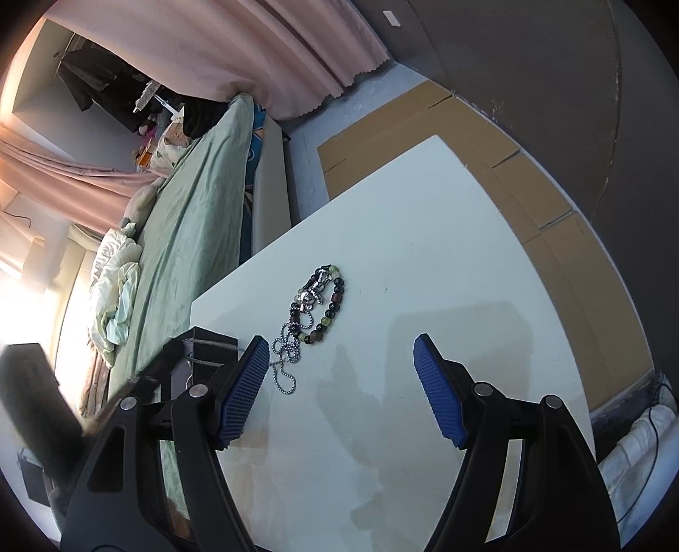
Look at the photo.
Distance of point (133, 191) from the lens? No need to be exact.
Answer:
144 centimeters.
Distance of point (226, 349) from the lens? No need to be exact.
Answer:
27 centimeters.
Distance of point (514, 454) from the lens? No need to be exact.
Answer:
10 centimeters.
Distance of point (146, 204) from the lens? No need to be exact.
Answer:
135 centimeters.
Distance of point (135, 318) from the lens? No need to be exact.
Answer:
73 centimeters.
Distance of point (137, 185) from the lens? No need to be exact.
Answer:
142 centimeters.
How far off is point (530, 327) from whoever took this picture? No need to be exact.
Answer:
13 centimeters.
